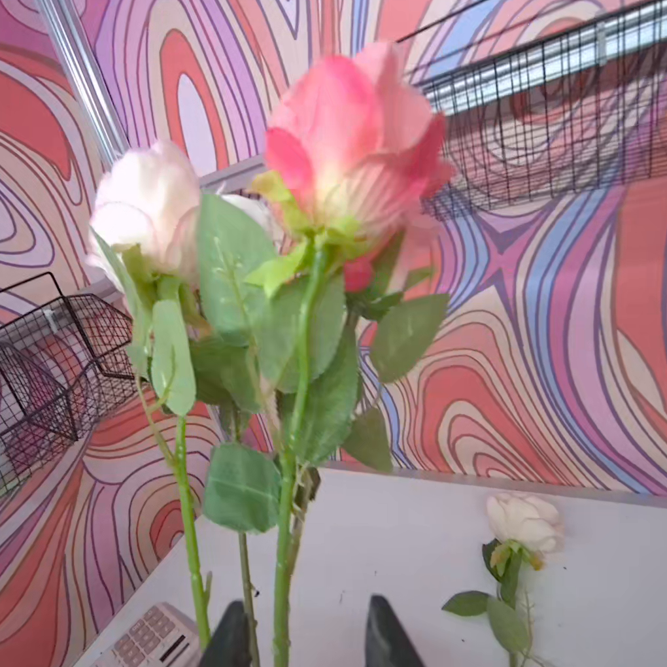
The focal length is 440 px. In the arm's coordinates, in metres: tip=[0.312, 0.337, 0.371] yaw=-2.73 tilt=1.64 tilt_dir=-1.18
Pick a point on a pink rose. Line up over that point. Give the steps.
Pink rose: pixel (384, 174)
Spot straight below the gripper: below the image
Gap right in the image ≈ 0.050 m
Gap up in the image ≈ 0.062 m
Image right, in the arm's axes = (cos(yaw), sin(yaw)) = (cos(-2.73), sin(-2.73)) = (-0.916, -0.400)
Image up, in the arm's axes = (-sin(yaw), cos(yaw)) = (0.400, -0.916)
Move = gap right × image right + gap up × image up = 0.050 × (-0.916, -0.400) + 0.062 × (0.400, -0.916) = (-0.021, -0.077) m
Goal = tip + move = (0.312, 0.337) + (-0.021, -0.077) = (0.291, 0.260) m
Length of the move = √((-0.021)² + (-0.077)²) = 0.080 m
Lined up already (within 0.02 m)? 0.080 ≥ 0.02, so no
